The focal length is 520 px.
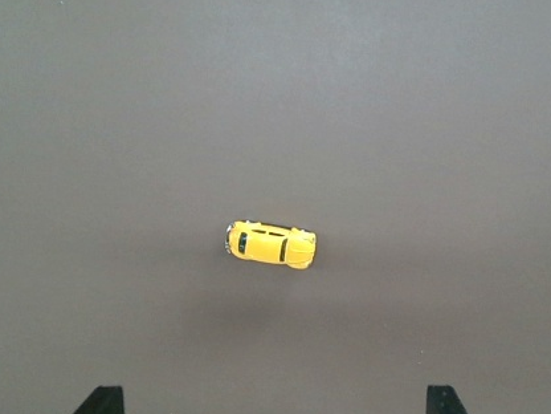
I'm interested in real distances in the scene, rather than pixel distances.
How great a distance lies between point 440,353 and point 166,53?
1.673 ft

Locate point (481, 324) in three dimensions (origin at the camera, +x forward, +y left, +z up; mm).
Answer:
(645, -266, -151)

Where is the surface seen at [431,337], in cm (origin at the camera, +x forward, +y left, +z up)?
(65.3, -20.2, -16.9)

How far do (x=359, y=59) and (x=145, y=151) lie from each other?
285mm

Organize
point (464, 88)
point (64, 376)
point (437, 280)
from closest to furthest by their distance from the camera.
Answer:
point (464, 88) → point (437, 280) → point (64, 376)

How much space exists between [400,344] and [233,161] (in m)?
0.318

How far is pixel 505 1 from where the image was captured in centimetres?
57.9

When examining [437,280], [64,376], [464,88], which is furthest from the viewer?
[64,376]

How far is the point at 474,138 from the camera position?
0.608 metres

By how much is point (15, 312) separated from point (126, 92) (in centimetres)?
32.5

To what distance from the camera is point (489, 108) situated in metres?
0.600

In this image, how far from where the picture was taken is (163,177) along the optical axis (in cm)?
64.7

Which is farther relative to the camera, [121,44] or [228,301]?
[228,301]

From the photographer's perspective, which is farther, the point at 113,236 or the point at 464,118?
the point at 113,236

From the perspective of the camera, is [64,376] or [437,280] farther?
[64,376]

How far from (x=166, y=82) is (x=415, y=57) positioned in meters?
0.300

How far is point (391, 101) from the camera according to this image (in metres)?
0.609

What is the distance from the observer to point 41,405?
2.336ft

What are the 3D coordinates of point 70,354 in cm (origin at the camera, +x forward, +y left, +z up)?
(69.7, 26.9, -19.5)

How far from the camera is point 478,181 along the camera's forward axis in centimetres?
61.6

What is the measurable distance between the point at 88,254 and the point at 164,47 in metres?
0.277

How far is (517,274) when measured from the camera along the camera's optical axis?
24.82 inches

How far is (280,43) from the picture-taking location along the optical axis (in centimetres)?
60.8
